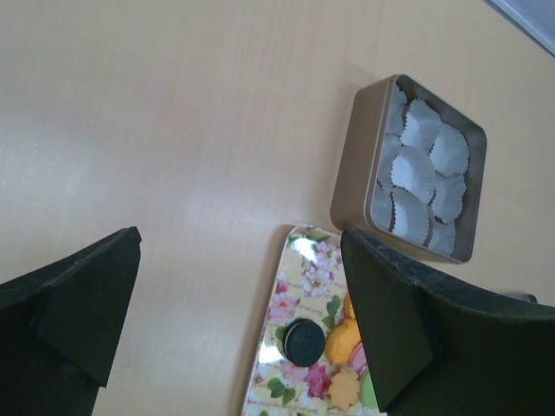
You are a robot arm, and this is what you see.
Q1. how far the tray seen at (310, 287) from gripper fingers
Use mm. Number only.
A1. 266

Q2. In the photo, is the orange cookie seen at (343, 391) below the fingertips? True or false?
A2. true

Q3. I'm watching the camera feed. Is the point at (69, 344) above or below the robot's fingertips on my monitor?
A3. below

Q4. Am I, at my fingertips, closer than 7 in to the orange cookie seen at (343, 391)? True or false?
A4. false

